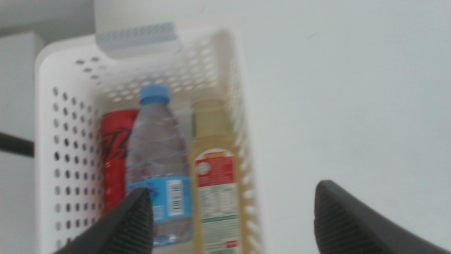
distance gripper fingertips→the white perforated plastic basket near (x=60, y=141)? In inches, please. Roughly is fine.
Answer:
10 in in a straight line.
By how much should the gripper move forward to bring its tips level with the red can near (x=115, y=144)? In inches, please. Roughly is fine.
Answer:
That'd be 9 in.
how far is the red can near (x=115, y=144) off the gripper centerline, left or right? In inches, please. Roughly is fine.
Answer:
It comes to 5 in to the left.
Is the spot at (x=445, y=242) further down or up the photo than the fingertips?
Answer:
The spot at (x=445, y=242) is further down in the photo.
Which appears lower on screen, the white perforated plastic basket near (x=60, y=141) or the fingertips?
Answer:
In the shot, the fingertips appear lower than the white perforated plastic basket near (x=60, y=141).
